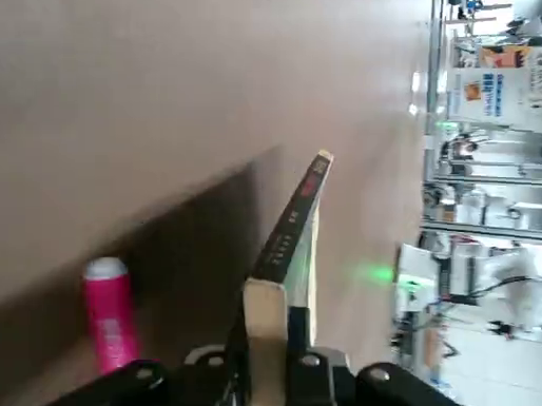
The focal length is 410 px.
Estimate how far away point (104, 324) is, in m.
0.177
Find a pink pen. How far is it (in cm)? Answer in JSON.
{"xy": [107, 276], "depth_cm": 17.6}
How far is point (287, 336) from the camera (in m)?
0.121
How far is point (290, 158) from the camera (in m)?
0.379
